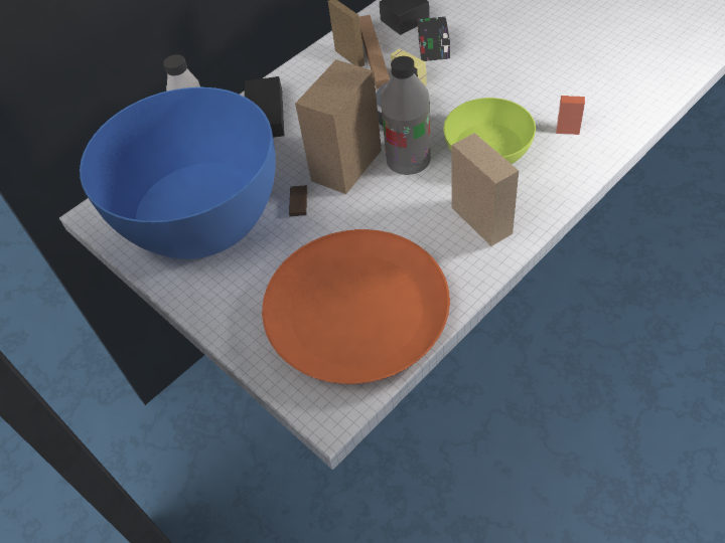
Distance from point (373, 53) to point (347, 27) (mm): 60
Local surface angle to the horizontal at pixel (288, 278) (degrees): 24
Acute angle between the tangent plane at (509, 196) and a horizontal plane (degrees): 90
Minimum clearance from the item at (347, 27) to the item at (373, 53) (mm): 8
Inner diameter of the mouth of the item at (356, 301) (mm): 225
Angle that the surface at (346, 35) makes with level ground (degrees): 90
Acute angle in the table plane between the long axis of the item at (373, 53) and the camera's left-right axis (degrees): 80
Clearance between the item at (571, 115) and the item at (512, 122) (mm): 39
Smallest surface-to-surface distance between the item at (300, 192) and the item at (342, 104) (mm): 14
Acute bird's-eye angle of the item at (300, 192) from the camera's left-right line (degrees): 89
